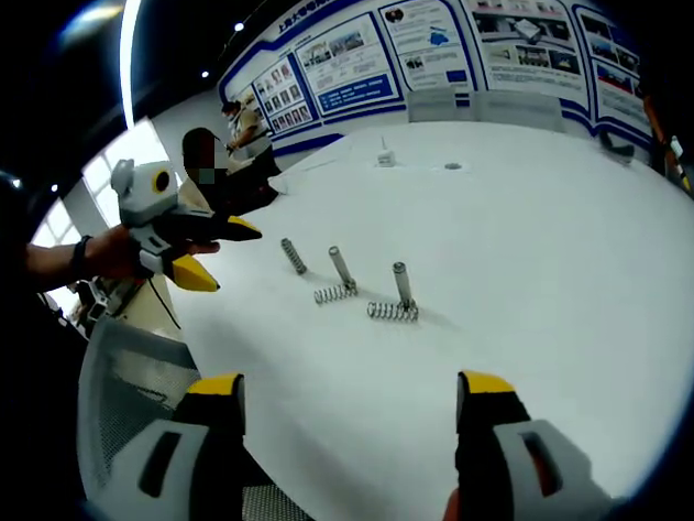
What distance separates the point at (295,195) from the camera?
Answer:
Maybe 606 mm.
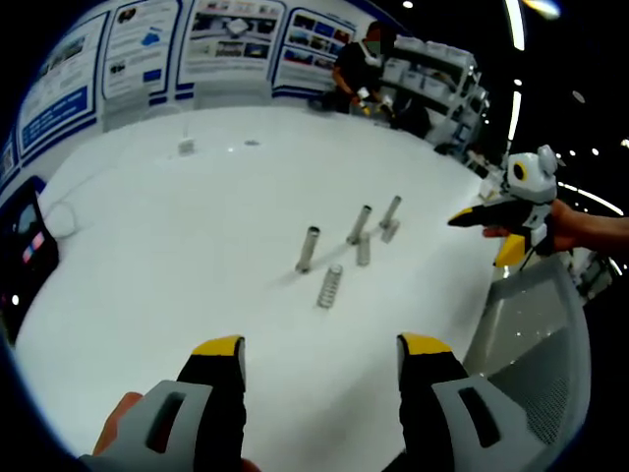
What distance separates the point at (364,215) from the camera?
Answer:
Maybe 248 mm.
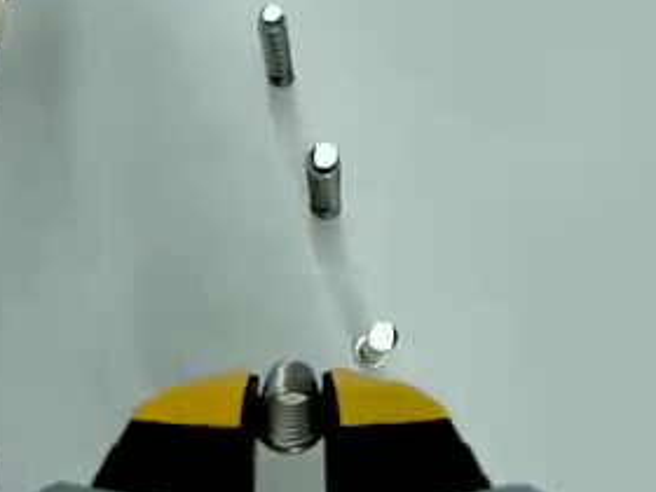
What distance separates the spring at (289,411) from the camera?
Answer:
Maybe 110 mm.
